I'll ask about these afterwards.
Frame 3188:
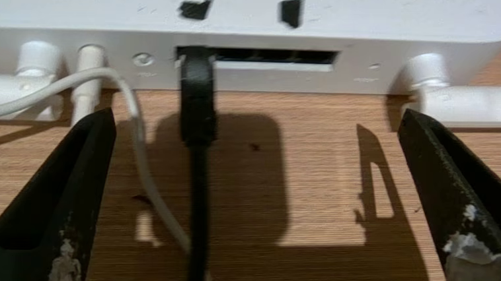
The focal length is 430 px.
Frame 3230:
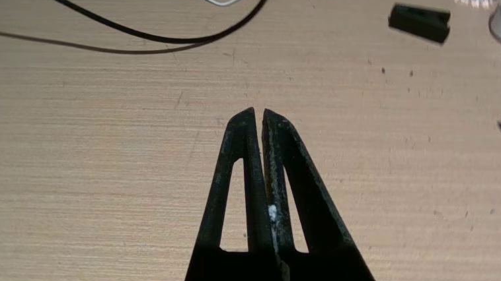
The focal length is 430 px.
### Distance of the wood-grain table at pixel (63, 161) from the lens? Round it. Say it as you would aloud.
thirty-four centimetres

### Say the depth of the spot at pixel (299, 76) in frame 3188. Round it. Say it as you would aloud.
fifteen centimetres

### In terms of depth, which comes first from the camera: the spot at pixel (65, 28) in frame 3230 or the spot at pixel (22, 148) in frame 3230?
the spot at pixel (22, 148) in frame 3230

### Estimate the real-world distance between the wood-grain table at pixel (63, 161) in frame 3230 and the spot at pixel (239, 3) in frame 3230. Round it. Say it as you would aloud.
twenty-six centimetres

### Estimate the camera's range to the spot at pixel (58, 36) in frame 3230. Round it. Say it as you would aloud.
forty-four centimetres

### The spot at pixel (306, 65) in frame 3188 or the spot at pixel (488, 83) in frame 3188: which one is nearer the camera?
the spot at pixel (306, 65) in frame 3188

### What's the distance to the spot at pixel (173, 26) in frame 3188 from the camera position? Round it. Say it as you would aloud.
thirteen centimetres

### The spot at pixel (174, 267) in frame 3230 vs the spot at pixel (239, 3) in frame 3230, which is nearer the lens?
the spot at pixel (174, 267) in frame 3230

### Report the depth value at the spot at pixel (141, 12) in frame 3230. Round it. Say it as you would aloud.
forty-seven centimetres

